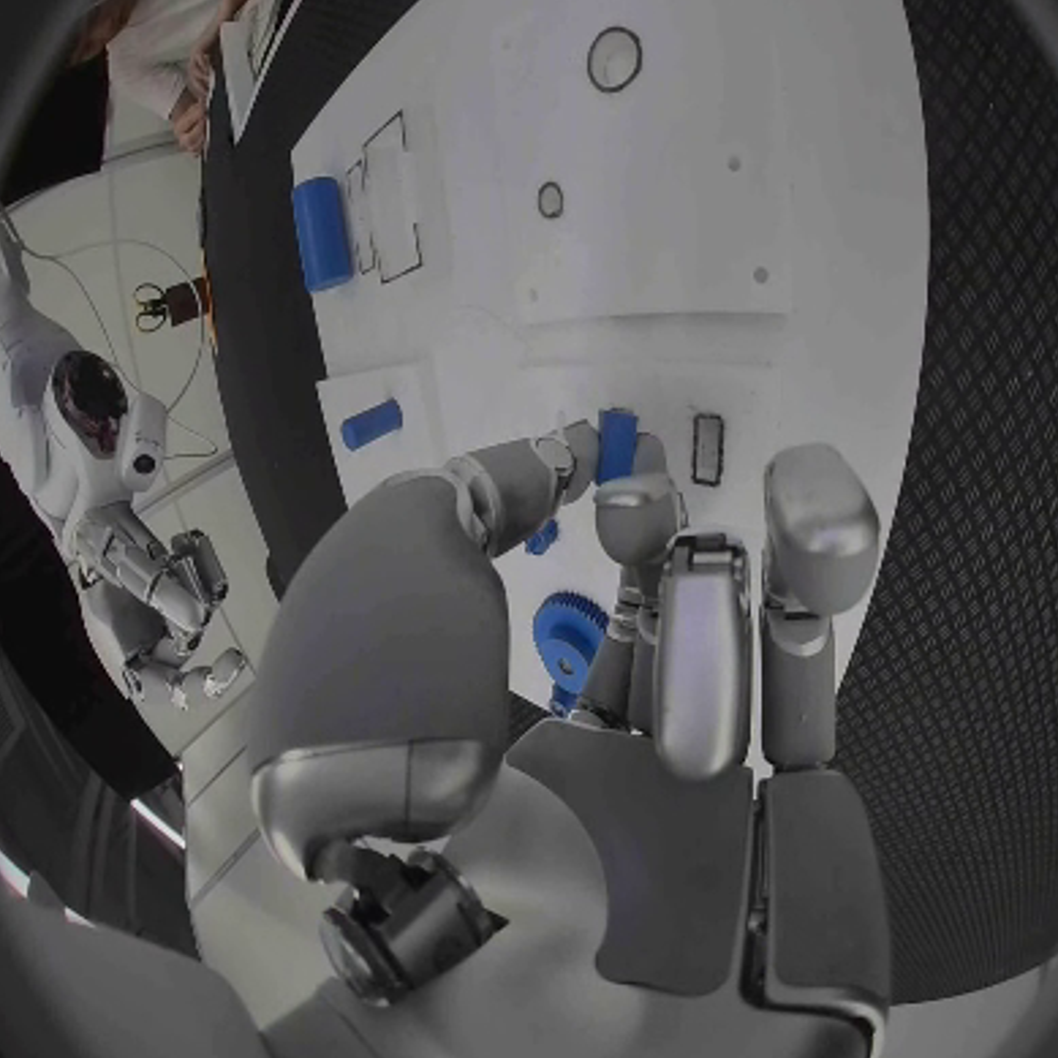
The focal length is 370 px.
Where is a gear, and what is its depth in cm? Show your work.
Pixel: (567, 626)
Opposite edges: (549, 674), (581, 597)
Span in pixels = √((581 − 549)² + (674 − 597)²) = 83 px
Real span ≈ 4.5 cm
Depth = focal length × real span ÷ span in pixels = 370 × 4.5 ÷ 83 = 20.1 cm
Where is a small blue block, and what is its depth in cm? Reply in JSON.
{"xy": [384, 417], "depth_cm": 19.9}
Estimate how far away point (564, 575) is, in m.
0.203
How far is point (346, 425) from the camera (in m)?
0.182
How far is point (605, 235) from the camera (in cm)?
11.8
